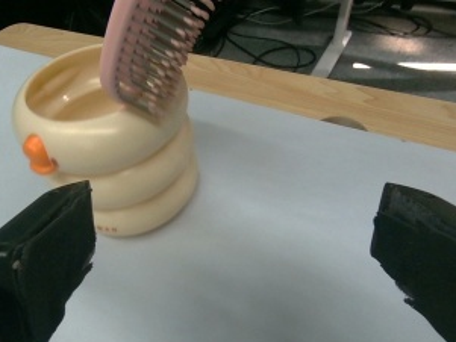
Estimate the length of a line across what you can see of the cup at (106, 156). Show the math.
Real span ≈ 12.4 cm
Edges: (91, 45), (117, 234)
Span in the image = √((117 - 91)² + (234 - 45)²) = 191 px
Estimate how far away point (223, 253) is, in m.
0.217
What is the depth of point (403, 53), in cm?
142.1
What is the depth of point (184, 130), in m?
0.205
